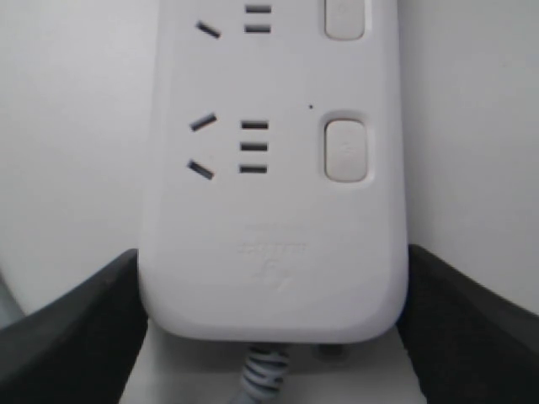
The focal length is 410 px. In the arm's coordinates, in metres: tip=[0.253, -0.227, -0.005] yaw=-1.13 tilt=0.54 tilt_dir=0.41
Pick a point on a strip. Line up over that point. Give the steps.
Strip: pixel (269, 210)
Going straight down, the gripper lands at: (273, 293)
Gap right in the picture ≈ -0.002 m
Gap up in the picture ≈ 0.022 m
Picture right, in the arm's axes = (cos(yaw), sin(yaw)) = (cos(-1.13), sin(-1.13)) = (0.427, -0.904)
Picture up, in the arm's axes = (-sin(yaw), cos(yaw)) = (0.904, 0.427)
Move = gap right × picture right + gap up × picture up = -0.002 × (0.427, -0.904) + 0.022 × (0.904, 0.427) = (0.019, 0.011) m
Goal = tip + move = (0.253, -0.227) + (0.019, 0.011) = (0.272, -0.216) m
Distance to move = √(0.019² + 0.011²) = 0.022 m
Lined up already (within 0.02 m)? 0.022 ≥ 0.02, so no
